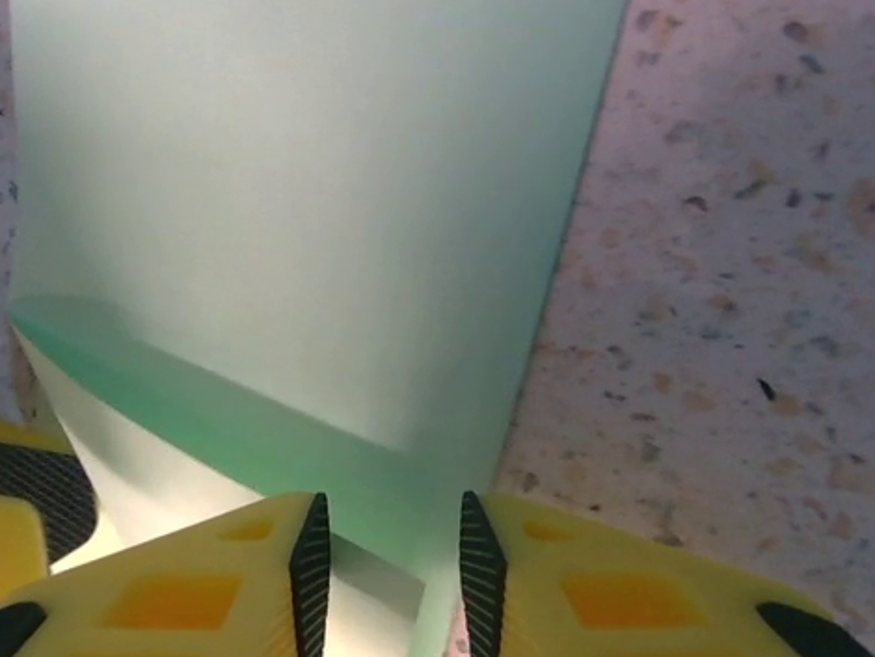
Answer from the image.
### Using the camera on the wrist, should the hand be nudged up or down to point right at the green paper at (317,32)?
Up

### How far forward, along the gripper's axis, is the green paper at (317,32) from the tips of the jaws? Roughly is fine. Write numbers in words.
Four centimetres

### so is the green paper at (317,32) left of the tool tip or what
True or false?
True

